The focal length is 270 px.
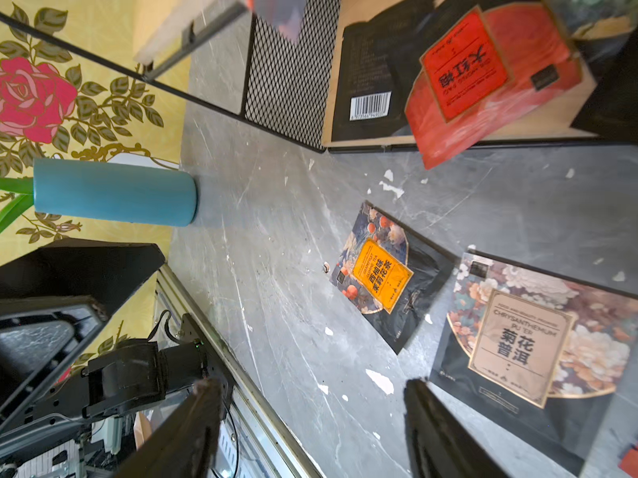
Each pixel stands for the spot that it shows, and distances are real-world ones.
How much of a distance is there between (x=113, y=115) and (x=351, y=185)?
54.4 cm

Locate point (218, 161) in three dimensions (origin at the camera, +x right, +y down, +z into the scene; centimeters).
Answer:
(-16.3, -11.8, 43.0)

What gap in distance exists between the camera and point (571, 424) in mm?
144

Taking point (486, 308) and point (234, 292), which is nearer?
point (486, 308)

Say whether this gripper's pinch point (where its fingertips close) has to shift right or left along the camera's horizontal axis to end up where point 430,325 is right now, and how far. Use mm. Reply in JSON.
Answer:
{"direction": "right", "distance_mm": 82}

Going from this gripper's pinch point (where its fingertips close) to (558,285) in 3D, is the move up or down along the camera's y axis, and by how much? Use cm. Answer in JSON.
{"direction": "up", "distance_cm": 2.8}

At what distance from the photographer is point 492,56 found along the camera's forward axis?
15.4cm

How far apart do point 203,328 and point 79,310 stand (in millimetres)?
373

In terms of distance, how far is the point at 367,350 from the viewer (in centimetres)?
23.0

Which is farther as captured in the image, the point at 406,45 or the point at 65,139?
the point at 65,139

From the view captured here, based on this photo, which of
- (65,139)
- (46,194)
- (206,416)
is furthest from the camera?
(65,139)

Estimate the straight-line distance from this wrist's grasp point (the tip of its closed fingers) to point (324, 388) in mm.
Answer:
189

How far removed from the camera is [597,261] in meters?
0.139

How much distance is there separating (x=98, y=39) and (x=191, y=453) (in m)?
0.675

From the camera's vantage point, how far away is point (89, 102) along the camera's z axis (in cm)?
48.6

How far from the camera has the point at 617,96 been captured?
122 millimetres

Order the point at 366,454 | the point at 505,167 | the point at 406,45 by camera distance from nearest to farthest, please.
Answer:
the point at 505,167, the point at 406,45, the point at 366,454

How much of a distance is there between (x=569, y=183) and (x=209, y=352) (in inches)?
17.77

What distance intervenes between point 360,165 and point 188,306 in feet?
1.437

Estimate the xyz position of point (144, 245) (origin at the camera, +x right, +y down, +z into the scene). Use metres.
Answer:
(-0.124, 0.004, 0.184)

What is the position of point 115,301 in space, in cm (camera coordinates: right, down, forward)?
(-15.0, 4.3, 18.9)

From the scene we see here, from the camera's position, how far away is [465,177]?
0.594ft

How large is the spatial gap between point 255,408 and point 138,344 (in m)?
0.184

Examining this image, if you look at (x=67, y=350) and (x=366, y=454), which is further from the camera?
(x=366, y=454)

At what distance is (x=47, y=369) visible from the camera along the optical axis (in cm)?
11.7

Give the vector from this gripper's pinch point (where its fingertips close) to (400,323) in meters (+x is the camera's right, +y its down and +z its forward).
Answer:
(0.066, 0.009, 0.114)

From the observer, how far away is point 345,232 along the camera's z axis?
0.814ft
